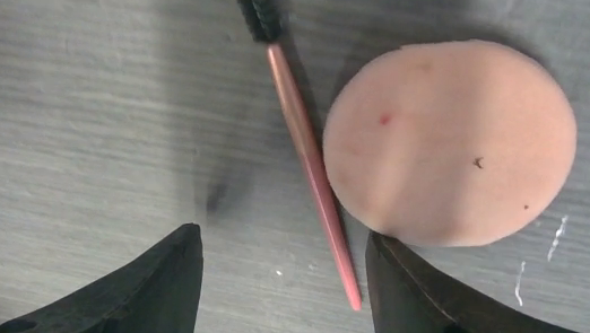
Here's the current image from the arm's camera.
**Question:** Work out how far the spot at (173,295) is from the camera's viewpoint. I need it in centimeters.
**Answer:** 11.0 cm

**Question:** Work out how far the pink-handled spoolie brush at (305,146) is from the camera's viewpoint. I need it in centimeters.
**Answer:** 13.1 cm

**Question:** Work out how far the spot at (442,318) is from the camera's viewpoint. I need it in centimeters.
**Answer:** 7.8 cm

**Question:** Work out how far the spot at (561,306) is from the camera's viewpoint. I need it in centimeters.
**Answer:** 15.5 cm

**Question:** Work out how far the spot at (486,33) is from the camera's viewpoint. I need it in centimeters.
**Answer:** 10.9 cm

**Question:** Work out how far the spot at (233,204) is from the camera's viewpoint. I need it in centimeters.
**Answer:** 15.0 cm

